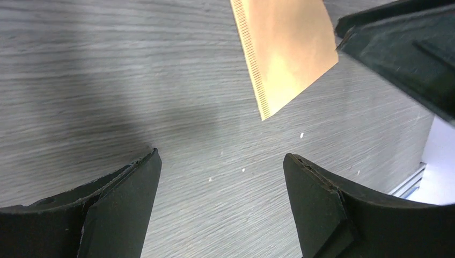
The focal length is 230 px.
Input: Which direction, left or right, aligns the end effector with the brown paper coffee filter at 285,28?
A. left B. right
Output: B. right
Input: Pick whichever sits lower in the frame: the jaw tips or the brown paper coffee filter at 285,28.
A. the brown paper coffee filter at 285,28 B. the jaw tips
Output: B. the jaw tips
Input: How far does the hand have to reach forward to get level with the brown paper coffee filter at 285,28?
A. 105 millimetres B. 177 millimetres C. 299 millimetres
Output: A. 105 millimetres
